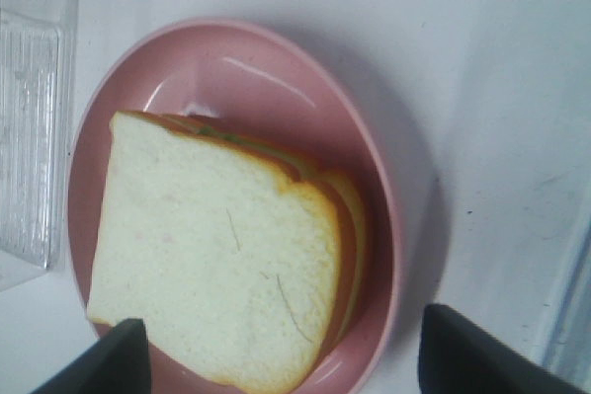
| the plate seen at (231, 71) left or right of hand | left |
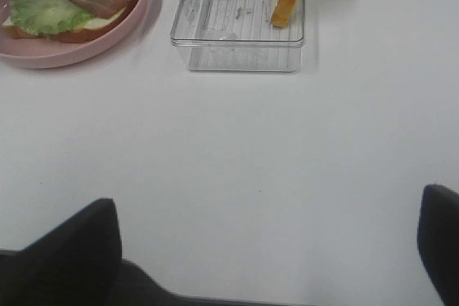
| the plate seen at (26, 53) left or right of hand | left |
